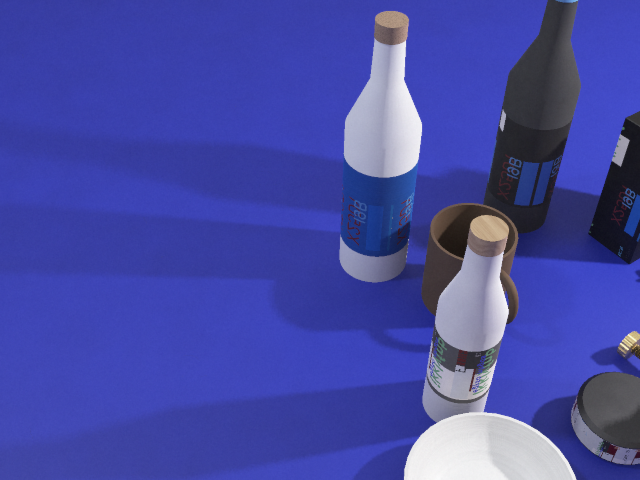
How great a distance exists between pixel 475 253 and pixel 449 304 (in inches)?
2.46

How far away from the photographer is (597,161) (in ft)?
3.589

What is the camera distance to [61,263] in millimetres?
948

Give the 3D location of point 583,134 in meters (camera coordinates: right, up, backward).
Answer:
(0.354, 0.142, -1.136)

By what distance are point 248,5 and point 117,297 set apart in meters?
0.650

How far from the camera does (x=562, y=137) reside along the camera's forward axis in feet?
2.977

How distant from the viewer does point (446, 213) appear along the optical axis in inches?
34.80

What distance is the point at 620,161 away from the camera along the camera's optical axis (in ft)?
2.978

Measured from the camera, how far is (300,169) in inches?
42.29

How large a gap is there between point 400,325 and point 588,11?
758 millimetres

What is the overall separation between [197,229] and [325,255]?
155mm

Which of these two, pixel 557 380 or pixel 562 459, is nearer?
pixel 562 459

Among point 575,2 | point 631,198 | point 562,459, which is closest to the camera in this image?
point 562,459

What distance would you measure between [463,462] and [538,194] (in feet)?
1.102

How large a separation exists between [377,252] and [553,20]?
293mm

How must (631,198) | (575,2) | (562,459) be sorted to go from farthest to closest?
1. (631,198)
2. (575,2)
3. (562,459)

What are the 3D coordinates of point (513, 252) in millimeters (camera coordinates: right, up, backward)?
(193, -12, -842)

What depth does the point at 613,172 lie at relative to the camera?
3.026 feet

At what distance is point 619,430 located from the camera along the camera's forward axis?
758 mm

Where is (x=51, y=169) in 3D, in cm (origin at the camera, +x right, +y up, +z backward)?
(-33.9, 8.9, -106.7)

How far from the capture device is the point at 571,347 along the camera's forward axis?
0.871m

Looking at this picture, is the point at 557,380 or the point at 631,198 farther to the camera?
the point at 631,198

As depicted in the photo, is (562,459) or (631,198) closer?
(562,459)
